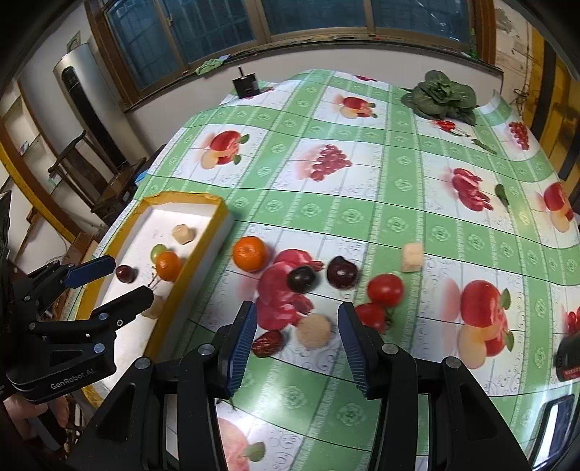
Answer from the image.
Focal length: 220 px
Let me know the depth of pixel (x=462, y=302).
6.6 inches.
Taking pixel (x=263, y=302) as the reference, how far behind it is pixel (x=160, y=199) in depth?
3.1 inches.
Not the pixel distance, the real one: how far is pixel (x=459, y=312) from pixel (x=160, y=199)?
15.9 inches.
